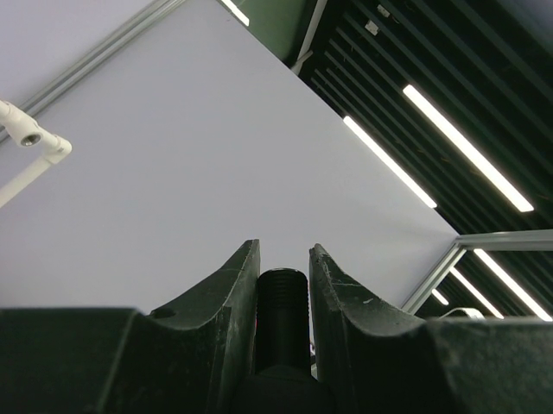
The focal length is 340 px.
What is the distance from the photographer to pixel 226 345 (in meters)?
0.069

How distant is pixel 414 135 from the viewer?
2.469 m

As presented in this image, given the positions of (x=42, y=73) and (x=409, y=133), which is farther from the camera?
(x=409, y=133)

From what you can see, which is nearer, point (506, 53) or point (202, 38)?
point (202, 38)

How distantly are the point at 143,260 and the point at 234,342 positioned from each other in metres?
0.806

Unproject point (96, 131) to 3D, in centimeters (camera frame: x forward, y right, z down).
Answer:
(83.8, -46.1, -19.1)

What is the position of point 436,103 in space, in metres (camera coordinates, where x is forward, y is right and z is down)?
(2.101, 0.977, -0.651)

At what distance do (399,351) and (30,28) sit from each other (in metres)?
0.911

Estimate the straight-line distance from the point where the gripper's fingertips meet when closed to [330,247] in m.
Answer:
0.740

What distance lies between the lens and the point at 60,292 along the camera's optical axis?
0.780 metres

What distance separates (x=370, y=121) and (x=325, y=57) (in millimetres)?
611

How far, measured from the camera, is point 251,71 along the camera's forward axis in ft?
2.971

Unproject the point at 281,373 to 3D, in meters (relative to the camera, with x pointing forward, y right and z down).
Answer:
(0.112, 0.000, 0.055)

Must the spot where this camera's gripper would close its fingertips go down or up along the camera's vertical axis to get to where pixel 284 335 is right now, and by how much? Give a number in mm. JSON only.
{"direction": "down", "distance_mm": 28}

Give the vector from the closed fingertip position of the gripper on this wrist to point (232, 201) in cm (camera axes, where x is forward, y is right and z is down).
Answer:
(70.8, -12.5, -3.5)

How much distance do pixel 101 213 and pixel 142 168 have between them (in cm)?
14.5

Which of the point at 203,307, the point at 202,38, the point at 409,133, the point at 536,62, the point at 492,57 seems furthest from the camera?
the point at 409,133

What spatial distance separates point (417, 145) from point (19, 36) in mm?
2404

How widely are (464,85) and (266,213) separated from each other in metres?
1.555

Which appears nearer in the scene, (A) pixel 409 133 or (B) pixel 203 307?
(B) pixel 203 307

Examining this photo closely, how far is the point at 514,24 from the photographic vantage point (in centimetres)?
147.3

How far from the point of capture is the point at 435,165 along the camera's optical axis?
100.55 inches

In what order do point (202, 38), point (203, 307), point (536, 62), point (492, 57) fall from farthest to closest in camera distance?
point (492, 57) > point (536, 62) > point (202, 38) > point (203, 307)

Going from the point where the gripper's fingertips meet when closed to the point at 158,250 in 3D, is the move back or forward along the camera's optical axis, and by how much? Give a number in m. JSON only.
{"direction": "forward", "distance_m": 0.671}

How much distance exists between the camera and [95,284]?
0.792 meters

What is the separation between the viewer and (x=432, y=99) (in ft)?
6.886

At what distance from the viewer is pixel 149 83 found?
2.851ft
